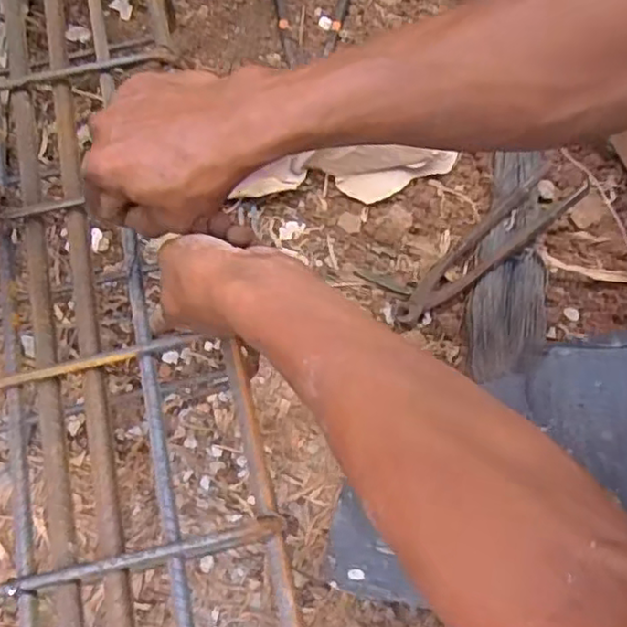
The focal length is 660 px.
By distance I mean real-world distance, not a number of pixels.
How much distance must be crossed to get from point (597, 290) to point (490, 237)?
0.399 ft

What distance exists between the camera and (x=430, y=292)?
66.3 cm

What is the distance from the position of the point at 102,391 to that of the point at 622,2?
35.9 centimetres

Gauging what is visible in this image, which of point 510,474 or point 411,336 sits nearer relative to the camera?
point 510,474

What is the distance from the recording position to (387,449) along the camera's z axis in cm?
24.9

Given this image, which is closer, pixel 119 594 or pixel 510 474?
pixel 510 474

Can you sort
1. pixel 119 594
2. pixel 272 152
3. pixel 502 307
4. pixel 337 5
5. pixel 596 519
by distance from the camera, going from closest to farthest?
pixel 596 519 < pixel 272 152 < pixel 119 594 < pixel 502 307 < pixel 337 5

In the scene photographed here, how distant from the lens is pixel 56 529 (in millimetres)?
397

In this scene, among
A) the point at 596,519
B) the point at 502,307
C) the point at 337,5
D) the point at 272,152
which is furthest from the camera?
the point at 337,5

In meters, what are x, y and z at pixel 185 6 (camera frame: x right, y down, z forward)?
(-0.152, -0.364, 0.786)

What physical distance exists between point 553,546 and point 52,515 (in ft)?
1.006

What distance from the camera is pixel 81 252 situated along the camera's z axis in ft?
1.535

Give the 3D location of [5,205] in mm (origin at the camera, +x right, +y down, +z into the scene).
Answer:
(-216, -76, 465)

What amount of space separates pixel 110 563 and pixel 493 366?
1.204ft

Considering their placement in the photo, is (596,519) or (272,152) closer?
(596,519)

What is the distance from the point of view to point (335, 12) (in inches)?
30.61

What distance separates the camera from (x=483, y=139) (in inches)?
13.12

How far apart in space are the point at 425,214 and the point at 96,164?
1.384 feet

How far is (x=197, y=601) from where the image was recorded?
0.563 meters

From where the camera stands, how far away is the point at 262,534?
0.386 metres

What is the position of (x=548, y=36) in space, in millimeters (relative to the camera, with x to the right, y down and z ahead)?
(106, -125, 300)

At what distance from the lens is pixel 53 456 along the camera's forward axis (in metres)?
0.417

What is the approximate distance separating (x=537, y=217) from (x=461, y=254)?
8.2cm
